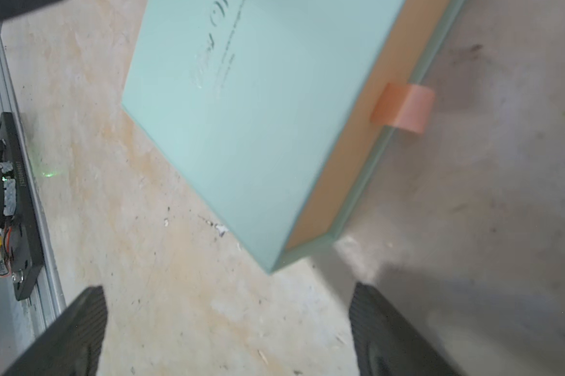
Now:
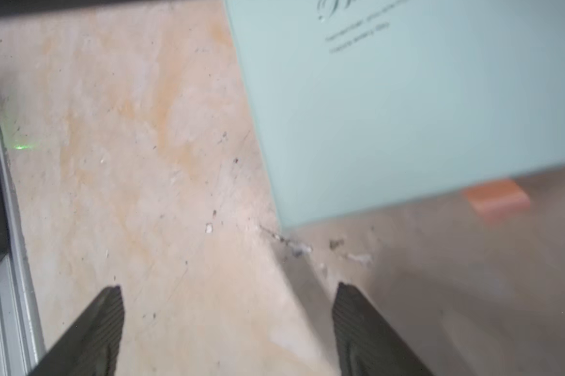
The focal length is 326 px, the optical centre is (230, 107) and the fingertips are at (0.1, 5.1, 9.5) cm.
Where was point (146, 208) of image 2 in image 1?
[126, 212]
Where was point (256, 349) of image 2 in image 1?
[203, 317]
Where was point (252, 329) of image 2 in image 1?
[200, 301]
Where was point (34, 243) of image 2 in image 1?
[59, 253]
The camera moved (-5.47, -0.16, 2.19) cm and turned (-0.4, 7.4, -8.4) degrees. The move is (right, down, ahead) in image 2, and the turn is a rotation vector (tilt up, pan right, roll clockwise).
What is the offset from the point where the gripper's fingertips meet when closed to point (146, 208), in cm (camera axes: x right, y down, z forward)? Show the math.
In image 1: (126, 212)
Lens distortion: small
Corrected for the turn = (126, 212) rotated by (0.4, -7.4, 8.4) degrees = (63, 195)
Parallax in x = 63 - 146 = -83 px
Pixels from centre = 63 - 230 = -167 px
Depth = (focal length * move right - pixels from centre * move ahead) / parallax = (326 * (-5.47) - (-167) * 2.19) / (-83) = (-1783.22 - (-365.73)) / (-83) = -1417.49 / (-83) = 17.1 cm
Right of the camera ≈ -4.4 cm
Down from the camera ≈ 4.9 cm
Offset = (right, down, depth) - fingertips = (-4.4, 4.9, 17.1) - (0.1, 5.1, 9.5) = (-4.5, -0.2, 7.6) cm
Is that point where the fingertips would close? no
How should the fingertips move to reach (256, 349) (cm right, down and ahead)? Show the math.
In image 1: (203, 317)
Lens distortion: small
Corrected for the turn = (203, 317) rotated by (0.4, -7.4, 8.4) degrees = (129, 310)
Parallax in x = 129 - 256 = -127 px
Pixels from centre = 129 - 230 = -101 px
Depth = (focal length * move right - pixels from centre * move ahead) / parallax = (326 * (-5.47) - (-101) * 2.19) / (-127) = (-1783.22 - (-221.19)) / (-127) = -1562.03 / (-127) = 12.3 cm
Right of the camera ≈ 1.0 cm
Down from the camera ≈ 8.5 cm
Offset = (right, down, depth) - fingertips = (1.0, 8.5, 12.3) - (0.1, 5.1, 9.5) = (0.9, 3.4, 2.8) cm
Is that point where the fingertips would close? no
